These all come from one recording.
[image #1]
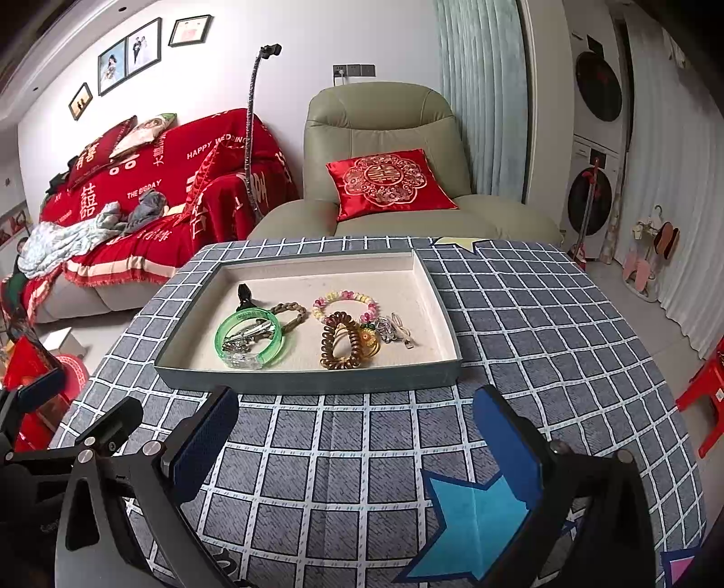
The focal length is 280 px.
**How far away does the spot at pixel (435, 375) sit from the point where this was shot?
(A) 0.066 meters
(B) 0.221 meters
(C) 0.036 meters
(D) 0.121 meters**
(B)

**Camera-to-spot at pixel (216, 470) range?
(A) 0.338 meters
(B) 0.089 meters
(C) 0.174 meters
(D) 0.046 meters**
(C)

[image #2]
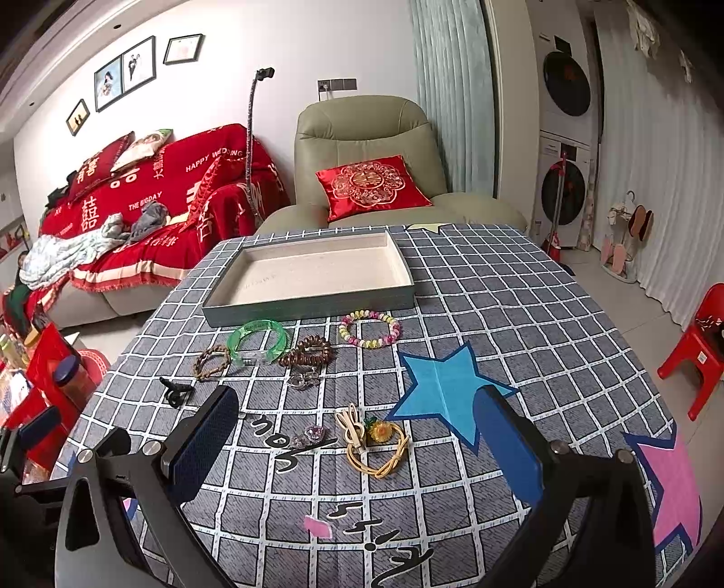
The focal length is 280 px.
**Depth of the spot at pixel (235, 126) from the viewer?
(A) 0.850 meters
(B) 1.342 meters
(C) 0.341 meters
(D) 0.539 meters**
(B)

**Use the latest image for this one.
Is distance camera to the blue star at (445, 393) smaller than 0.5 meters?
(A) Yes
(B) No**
(A)

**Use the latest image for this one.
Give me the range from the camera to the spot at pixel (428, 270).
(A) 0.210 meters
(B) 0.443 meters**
(B)

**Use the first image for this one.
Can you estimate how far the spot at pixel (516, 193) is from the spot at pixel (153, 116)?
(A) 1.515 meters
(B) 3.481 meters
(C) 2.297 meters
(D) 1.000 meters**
(C)

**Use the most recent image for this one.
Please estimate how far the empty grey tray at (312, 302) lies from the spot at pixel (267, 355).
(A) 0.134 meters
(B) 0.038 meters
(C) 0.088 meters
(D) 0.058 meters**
(C)

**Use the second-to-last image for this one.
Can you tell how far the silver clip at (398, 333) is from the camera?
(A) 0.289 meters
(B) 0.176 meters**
(A)

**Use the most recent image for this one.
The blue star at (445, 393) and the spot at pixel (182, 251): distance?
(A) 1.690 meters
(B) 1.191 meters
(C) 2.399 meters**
(B)

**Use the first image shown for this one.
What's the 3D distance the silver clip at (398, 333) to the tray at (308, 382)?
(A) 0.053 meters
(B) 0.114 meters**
(B)

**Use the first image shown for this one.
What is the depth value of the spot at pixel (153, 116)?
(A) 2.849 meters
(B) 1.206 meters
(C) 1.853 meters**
(B)

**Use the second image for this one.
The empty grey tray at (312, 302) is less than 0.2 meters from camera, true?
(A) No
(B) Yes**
(A)

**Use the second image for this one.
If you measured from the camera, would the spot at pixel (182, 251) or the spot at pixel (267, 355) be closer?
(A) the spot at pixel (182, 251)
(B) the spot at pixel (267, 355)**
(B)

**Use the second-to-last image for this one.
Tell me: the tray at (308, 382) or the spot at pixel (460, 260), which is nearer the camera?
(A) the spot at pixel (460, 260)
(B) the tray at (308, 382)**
(B)

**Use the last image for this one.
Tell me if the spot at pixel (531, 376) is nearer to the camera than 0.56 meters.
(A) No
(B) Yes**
(B)

